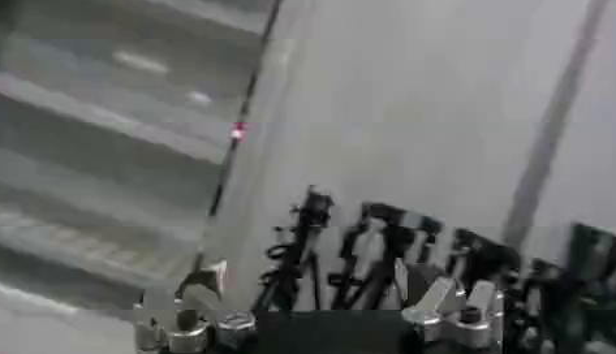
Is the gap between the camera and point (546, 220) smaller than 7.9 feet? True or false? true
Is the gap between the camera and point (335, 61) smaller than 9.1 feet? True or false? true
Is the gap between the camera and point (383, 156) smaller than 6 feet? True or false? true
